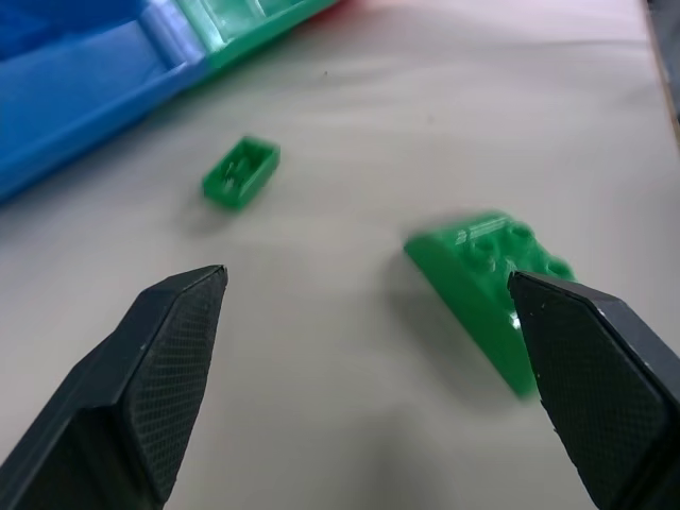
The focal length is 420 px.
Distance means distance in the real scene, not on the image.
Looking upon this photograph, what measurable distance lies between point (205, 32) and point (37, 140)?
81 mm

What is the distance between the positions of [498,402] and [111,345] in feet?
0.33

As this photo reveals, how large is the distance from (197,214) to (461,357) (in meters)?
0.10

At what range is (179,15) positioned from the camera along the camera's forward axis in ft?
0.52

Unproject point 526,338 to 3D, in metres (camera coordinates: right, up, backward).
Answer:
(0.042, -0.019, -0.094)

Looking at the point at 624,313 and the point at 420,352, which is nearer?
the point at 624,313

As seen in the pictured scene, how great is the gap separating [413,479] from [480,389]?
3.5 cm

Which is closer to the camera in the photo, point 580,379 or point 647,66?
point 580,379

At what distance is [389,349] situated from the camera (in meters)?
0.12

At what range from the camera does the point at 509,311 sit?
11.7 centimetres

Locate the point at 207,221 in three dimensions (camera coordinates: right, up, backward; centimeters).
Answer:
(-4.7, 1.2, -15.1)

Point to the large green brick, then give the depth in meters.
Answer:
[489, 287], 0.123 meters

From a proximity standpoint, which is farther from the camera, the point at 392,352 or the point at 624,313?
the point at 392,352

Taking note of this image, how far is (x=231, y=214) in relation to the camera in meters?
0.15

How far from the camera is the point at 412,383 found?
0.12 m

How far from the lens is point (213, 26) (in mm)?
171

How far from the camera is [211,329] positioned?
8.9 centimetres

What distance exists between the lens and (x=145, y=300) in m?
0.07
